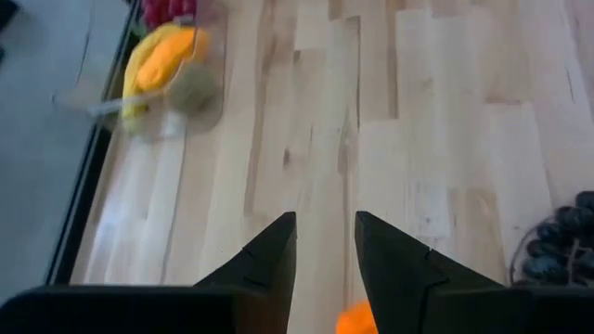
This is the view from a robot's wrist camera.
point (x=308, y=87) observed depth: 380 mm
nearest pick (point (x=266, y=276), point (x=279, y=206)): Point (x=266, y=276)
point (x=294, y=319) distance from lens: 296 mm
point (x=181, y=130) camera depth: 409 mm
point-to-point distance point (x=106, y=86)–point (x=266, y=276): 513 mm
